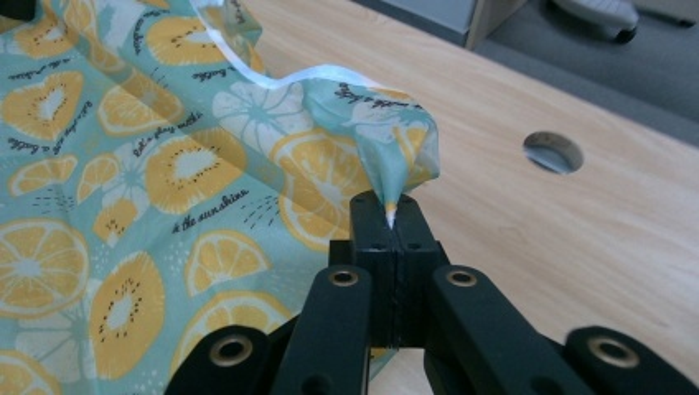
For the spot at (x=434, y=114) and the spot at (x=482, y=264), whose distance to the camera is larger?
spot at (x=434, y=114)
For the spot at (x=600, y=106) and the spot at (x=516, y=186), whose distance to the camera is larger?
spot at (x=600, y=106)
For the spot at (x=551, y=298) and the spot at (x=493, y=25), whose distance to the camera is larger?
spot at (x=493, y=25)
